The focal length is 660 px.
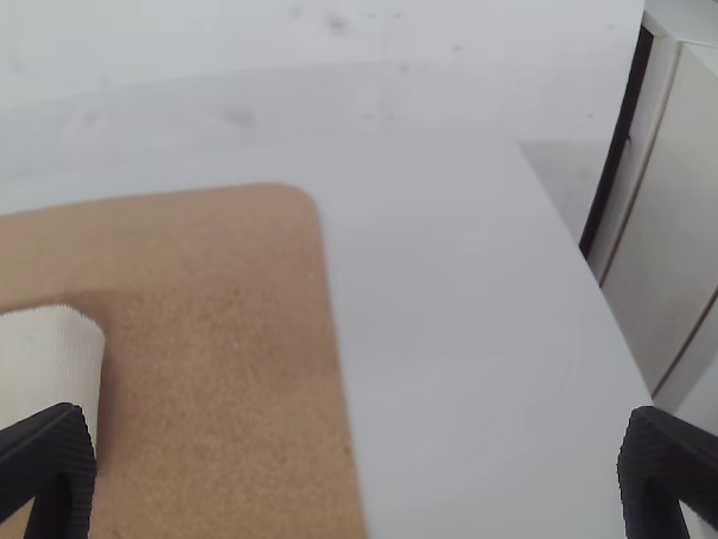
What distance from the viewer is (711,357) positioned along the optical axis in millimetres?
864

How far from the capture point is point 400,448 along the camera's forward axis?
1.103 ft

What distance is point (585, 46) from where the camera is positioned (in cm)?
77.4

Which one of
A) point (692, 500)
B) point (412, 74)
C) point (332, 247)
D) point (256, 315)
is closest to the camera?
point (692, 500)

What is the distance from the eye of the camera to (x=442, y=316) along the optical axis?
15.78 inches

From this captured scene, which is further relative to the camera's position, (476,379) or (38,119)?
(38,119)

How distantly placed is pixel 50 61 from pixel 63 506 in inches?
26.55

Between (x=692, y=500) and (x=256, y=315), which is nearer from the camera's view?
(x=692, y=500)

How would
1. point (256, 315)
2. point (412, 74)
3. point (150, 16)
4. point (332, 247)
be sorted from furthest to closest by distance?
point (412, 74) > point (150, 16) > point (332, 247) > point (256, 315)

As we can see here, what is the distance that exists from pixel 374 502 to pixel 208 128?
560 mm

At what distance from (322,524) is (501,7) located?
62.9 cm

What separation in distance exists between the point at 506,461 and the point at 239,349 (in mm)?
165

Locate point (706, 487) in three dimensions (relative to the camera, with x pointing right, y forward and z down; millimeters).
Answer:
(45, 68, 28)

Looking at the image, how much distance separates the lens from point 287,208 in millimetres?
461

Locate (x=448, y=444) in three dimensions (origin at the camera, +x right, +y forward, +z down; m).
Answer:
(0.048, 0.338, 0.094)

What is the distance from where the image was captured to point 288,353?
0.38 meters

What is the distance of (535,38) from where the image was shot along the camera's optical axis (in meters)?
0.75

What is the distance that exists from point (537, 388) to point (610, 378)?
5.0 centimetres

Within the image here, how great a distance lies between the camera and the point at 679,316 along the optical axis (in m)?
0.94

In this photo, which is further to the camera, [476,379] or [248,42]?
[248,42]

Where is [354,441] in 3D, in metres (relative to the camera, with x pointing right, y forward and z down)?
(-0.003, 0.339, 0.091)

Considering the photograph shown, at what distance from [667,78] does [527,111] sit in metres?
0.23

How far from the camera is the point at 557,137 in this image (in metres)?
0.89
